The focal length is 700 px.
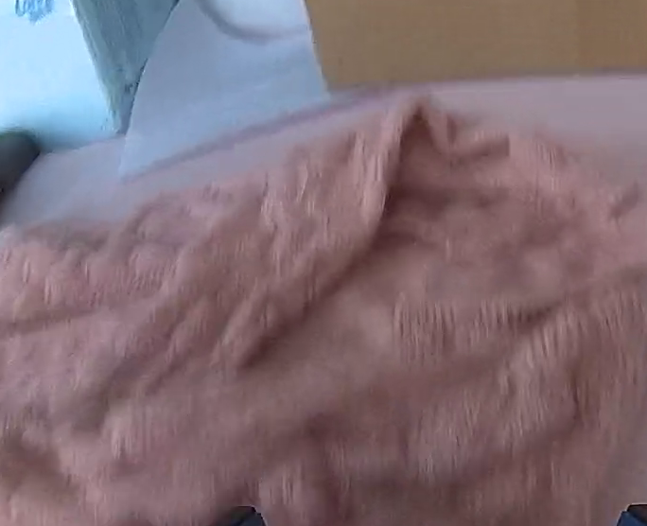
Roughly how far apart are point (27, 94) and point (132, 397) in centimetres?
46.7

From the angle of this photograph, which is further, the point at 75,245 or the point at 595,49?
the point at 595,49

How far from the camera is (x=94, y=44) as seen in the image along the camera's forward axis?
570 mm

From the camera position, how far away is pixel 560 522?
0.169 m

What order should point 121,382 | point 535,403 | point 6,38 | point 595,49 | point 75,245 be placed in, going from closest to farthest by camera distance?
point 535,403
point 121,382
point 75,245
point 595,49
point 6,38

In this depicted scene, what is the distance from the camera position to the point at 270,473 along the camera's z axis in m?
0.196

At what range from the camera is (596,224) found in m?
0.270

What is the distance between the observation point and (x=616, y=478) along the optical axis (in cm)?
18.6

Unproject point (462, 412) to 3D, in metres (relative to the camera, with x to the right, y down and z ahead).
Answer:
(0.041, 0.044, 0.203)

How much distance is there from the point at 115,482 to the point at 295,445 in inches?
2.35

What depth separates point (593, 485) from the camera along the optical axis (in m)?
0.177

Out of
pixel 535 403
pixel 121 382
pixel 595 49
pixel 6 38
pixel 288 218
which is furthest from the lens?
pixel 6 38

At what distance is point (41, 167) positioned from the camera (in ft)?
1.969

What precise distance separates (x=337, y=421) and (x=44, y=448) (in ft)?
0.354

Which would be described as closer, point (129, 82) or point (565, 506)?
point (565, 506)

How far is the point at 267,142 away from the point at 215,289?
0.709 ft

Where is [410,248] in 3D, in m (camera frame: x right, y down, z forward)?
(0.036, -0.006, 0.294)

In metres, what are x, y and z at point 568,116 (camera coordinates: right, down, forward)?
(0.144, -0.091, 0.404)

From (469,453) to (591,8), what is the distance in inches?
13.84

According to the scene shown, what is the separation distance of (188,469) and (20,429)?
8.7 centimetres

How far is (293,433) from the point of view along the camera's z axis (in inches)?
8.26

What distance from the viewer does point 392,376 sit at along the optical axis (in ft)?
0.749
